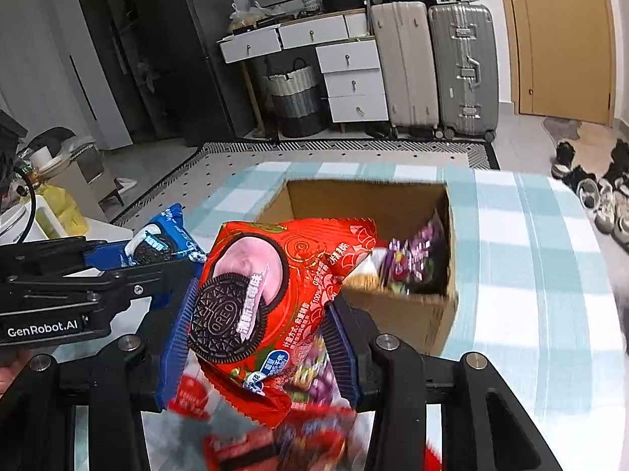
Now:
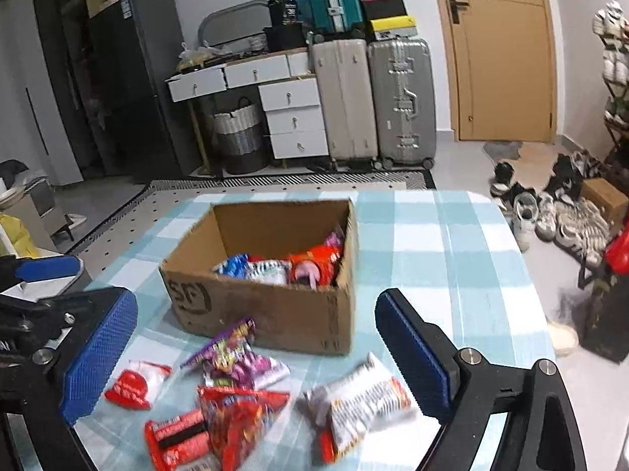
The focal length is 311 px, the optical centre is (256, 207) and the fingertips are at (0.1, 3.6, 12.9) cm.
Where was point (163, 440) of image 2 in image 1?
[226, 462]
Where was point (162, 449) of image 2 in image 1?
out of view
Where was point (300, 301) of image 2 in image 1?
[399, 311]
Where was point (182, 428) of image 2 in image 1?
[248, 450]
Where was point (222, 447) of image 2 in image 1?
out of view
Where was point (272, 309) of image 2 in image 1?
[364, 316]
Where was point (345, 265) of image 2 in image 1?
[451, 269]
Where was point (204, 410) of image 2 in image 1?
[276, 432]
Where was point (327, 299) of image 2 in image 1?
[433, 312]
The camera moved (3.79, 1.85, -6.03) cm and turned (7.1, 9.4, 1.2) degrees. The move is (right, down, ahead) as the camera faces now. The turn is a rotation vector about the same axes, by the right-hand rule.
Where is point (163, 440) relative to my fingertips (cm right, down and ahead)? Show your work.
Match in image 1: (226, 462)
Lens distortion: too large to triangulate
Depth ≈ 22.1 cm
Right of the camera ≈ -8.7 cm
Down from the camera ≈ 22.0 cm
From the fingertips = (right, down, depth) − fingertips = (-8.7, 22.0, 22.1) − (0.1, 3.6, 12.9) = (-8.8, 18.4, 9.2) cm
Between the fingers? no
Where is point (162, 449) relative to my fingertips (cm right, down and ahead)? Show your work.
Match in image 1: out of view, so can't triangulate
Depth ≈ 21.3 cm
Right of the camera ≈ -8.7 cm
Down from the camera ≈ 22.6 cm
From the fingertips = (right, down, depth) − fingertips = (-8.7, 22.6, 21.3) − (0.1, 3.6, 12.9) = (-8.8, 19.0, 8.4) cm
Between the fingers? no
